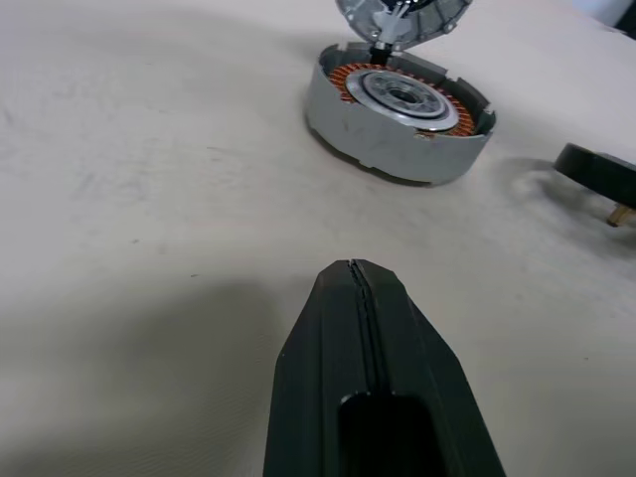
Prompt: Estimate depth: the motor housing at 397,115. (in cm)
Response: 17.7

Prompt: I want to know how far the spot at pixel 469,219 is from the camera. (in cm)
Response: 17.5

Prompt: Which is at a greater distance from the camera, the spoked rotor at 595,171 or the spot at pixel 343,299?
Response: spoked rotor at 595,171

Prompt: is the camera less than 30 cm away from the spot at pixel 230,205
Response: Yes.

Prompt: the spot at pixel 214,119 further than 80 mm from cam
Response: Yes.

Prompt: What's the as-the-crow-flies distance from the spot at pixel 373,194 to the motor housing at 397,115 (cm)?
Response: 3.9

